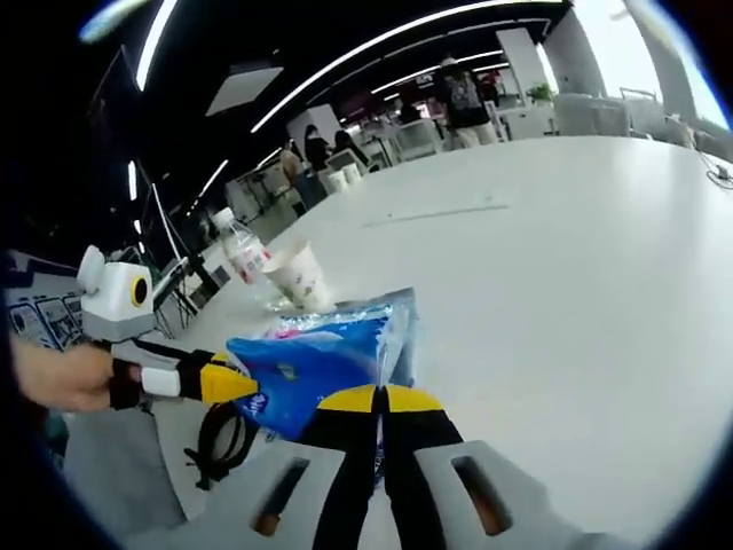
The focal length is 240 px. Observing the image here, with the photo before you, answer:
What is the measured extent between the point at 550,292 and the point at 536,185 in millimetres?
282

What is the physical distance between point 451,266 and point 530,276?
0.094 m

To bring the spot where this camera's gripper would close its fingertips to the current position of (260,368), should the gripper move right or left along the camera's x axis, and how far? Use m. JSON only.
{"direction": "left", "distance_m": 0.103}

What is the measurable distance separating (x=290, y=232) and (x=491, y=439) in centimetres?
81.1

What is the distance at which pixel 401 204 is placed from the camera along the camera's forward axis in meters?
0.514

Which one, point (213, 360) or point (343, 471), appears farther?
point (213, 360)

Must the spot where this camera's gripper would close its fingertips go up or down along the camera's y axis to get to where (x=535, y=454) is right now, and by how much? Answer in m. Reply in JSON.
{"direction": "down", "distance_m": 0.047}

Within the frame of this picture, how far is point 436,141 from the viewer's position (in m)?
2.284

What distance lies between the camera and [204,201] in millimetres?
4086

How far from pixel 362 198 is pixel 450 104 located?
191.0 cm

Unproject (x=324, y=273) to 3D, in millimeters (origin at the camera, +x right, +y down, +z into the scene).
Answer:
(-89, -11, 395)

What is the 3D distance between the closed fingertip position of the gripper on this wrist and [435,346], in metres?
0.075

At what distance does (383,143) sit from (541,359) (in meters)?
3.657

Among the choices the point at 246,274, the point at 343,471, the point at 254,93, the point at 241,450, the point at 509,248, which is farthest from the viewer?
the point at 254,93

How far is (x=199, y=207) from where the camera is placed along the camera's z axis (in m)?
4.043

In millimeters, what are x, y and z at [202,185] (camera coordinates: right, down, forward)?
(-3832, -2062, 3945)

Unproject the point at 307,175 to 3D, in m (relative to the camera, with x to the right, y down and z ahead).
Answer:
(-1.123, -1.651, 3.488)

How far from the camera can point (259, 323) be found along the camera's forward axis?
1.156ft

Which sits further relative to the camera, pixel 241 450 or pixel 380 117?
pixel 380 117

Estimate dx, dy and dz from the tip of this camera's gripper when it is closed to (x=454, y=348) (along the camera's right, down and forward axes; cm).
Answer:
(5.0, 0.0, 5.6)

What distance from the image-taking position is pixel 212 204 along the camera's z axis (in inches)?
166.50

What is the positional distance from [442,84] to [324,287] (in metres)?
2.388

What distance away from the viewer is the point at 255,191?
4774 millimetres

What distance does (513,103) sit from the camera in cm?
338.6

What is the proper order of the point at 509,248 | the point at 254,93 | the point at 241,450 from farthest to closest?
the point at 254,93 → the point at 509,248 → the point at 241,450

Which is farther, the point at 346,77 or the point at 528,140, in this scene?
the point at 346,77

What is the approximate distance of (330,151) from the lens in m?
2.972
